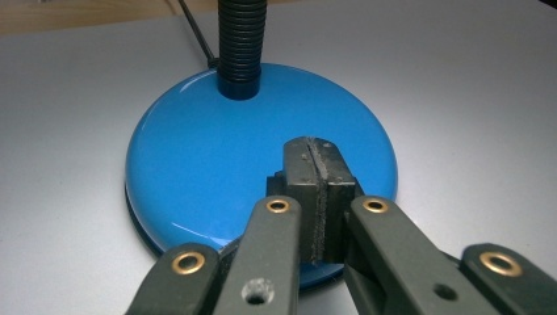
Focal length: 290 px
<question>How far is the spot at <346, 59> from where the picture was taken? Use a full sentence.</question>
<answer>The distance between the camera and the spot at <346, 59> comes out to 9.7 inches.</answer>
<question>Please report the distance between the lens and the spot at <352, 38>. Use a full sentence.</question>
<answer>Measured from the camera, the spot at <352, 38> is 10.7 inches away.</answer>
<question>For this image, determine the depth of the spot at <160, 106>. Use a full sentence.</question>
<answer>In this image, the depth of the spot at <160, 106> is roughly 5.9 inches.</answer>
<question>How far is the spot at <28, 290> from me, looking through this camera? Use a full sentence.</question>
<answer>The distance between the lens and the spot at <28, 290> is 4.4 inches.</answer>
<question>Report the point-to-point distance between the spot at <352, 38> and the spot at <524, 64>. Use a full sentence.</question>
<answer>distance from the spot at <352, 38> to the spot at <524, 64> is roughly 6.8 inches</answer>
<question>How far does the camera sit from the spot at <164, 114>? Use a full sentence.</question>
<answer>The spot at <164, 114> appears at a camera distance of 5.8 inches.</answer>
